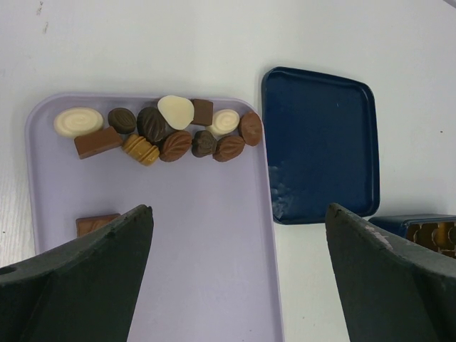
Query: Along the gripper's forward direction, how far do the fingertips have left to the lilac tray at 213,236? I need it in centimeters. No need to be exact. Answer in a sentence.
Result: In the pointing direction, the distance still to close between the jaws and the lilac tray at 213,236 is 7 centimeters.
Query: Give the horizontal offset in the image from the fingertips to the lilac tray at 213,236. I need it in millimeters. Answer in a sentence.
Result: The sideways correction needed to align the end effector with the lilac tray at 213,236 is 27 millimeters left.
